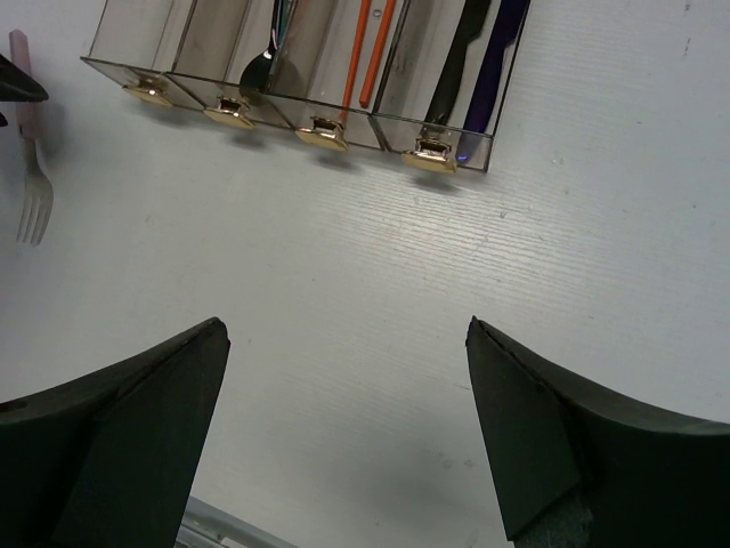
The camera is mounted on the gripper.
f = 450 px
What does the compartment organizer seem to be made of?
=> Clear, tinted plastic
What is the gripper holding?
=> The gripper isn't holding anything.
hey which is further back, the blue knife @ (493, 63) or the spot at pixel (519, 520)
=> blue knife @ (493, 63)
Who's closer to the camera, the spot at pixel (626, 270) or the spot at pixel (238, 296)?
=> spot at pixel (626, 270)
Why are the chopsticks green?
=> They aren't green; they're orange.
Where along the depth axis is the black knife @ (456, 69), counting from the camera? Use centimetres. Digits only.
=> 34.2
